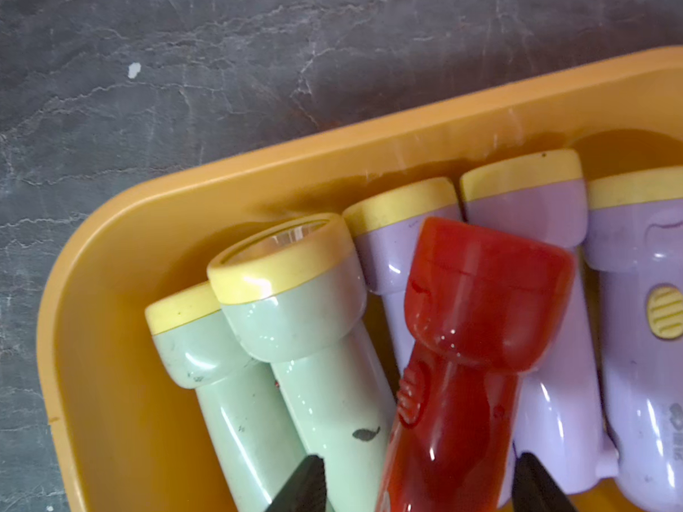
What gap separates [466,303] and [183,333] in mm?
100

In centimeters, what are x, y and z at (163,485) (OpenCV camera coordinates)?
(-6.3, 7.8, 15.2)

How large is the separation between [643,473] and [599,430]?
19mm

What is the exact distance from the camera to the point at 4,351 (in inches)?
8.56

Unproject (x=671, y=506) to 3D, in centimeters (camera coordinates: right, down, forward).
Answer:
(11.9, 8.5, 11.5)

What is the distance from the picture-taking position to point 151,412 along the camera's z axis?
0.156 meters

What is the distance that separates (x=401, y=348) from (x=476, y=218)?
0.052 metres

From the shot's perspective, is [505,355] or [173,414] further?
[173,414]

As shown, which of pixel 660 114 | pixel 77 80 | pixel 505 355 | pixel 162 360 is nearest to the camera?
pixel 505 355

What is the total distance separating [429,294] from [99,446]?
0.118 meters

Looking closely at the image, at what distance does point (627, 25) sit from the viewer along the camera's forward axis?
152 millimetres

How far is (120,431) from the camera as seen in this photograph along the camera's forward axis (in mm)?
146

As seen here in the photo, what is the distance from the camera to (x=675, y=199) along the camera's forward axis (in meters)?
0.109

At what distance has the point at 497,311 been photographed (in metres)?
0.089

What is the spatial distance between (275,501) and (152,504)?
9.1cm

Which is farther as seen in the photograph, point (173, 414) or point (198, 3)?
point (198, 3)

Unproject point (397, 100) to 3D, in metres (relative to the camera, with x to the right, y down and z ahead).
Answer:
(0.027, -0.067, 0.175)

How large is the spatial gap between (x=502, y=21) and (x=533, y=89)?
0.279 ft

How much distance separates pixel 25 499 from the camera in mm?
217

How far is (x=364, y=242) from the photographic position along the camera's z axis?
0.132 metres

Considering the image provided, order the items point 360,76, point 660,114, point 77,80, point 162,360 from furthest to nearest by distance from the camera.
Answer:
1. point 77,80
2. point 360,76
3. point 162,360
4. point 660,114

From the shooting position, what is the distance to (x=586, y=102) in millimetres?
107

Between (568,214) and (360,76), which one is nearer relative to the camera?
(568,214)
